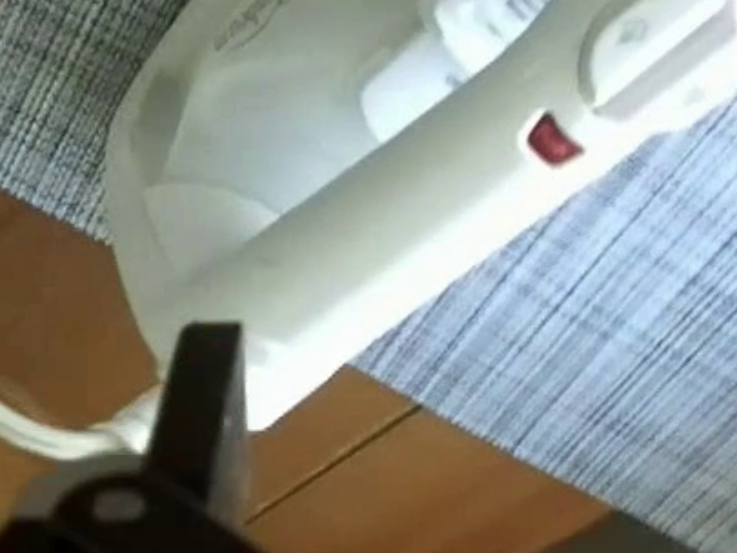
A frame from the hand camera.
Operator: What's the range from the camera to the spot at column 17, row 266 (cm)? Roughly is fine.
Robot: About 46 cm from the camera.
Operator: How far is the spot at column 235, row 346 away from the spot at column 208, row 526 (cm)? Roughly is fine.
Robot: Close to 4 cm.
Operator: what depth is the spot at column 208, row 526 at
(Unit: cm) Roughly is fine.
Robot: Around 11 cm.
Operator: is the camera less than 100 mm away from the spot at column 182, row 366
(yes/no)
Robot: no
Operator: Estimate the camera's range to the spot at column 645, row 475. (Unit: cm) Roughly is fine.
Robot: 47 cm, roughly.
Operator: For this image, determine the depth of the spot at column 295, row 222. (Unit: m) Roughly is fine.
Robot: Estimated at 0.31 m.
